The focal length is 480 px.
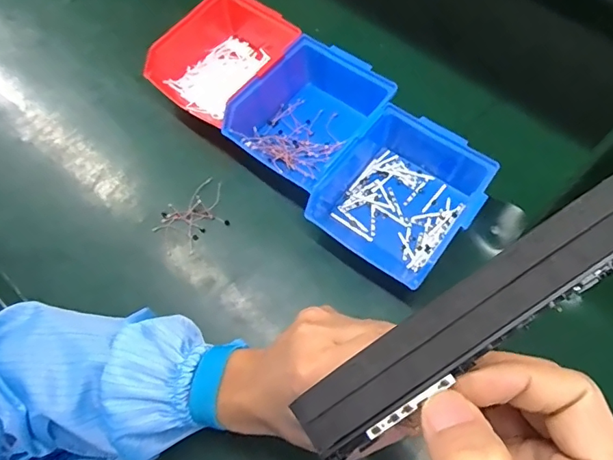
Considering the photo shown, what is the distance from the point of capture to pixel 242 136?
48.6 cm

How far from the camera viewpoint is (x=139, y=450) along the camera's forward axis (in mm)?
339

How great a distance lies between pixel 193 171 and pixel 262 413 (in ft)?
0.923

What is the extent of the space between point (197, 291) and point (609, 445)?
352 millimetres

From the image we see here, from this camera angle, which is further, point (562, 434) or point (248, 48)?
point (248, 48)

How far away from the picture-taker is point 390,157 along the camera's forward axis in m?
0.500

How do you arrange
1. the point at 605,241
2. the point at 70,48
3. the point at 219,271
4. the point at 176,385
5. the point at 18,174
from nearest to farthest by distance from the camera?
the point at 605,241 < the point at 176,385 < the point at 219,271 < the point at 18,174 < the point at 70,48

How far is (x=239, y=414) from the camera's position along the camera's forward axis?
31.0 centimetres

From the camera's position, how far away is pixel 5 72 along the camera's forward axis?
1.928 feet

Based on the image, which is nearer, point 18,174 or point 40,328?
point 40,328

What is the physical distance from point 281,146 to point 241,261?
133 millimetres

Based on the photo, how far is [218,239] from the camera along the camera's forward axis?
0.471m

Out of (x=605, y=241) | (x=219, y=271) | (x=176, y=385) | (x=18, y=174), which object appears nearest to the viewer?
(x=605, y=241)

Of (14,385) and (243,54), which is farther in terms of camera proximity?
(243,54)

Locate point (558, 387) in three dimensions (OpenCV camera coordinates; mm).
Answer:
(91, 57, 172)

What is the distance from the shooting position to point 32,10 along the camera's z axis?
60.5 centimetres

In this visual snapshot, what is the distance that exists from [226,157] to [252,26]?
0.189 m

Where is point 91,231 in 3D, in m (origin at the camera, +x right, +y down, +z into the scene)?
(-0.215, 0.001, 0.476)

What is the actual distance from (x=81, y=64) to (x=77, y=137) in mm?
110

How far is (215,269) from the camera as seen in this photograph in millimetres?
457

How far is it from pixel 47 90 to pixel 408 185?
429 millimetres

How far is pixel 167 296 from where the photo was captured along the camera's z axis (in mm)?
445

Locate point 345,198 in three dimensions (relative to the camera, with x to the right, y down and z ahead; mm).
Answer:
(39, -32, 482)
